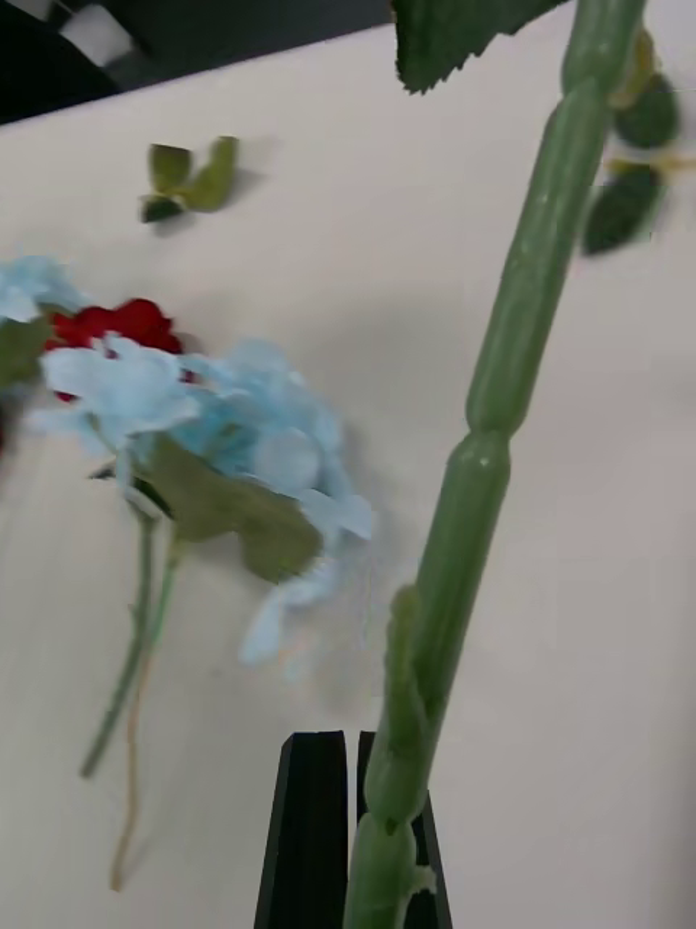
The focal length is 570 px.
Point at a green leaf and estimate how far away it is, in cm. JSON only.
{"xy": [622, 208], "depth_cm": 25.8}
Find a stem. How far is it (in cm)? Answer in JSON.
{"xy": [145, 524], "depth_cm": 37.1}
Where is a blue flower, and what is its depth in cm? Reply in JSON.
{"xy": [22, 288], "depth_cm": 38.4}
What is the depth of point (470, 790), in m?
0.240
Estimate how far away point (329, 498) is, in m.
0.251
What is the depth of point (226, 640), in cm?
31.9
